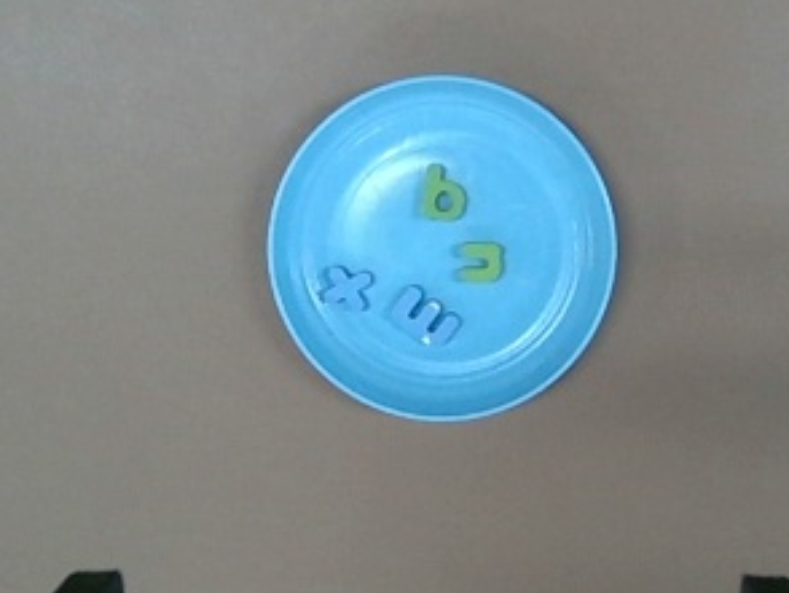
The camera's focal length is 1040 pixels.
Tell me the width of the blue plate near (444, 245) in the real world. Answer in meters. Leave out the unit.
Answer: 0.199
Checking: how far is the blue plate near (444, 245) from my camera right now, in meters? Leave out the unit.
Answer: 0.618
